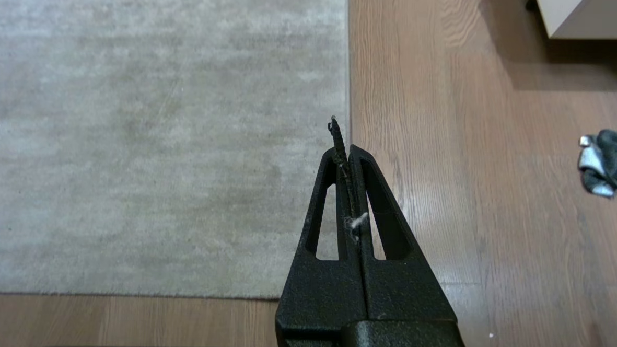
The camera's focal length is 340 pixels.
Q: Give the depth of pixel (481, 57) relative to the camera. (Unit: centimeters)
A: about 89.9 centimeters
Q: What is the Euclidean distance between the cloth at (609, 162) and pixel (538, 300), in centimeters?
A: about 35.5 centimeters
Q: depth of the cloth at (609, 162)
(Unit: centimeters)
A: about 73.0 centimeters
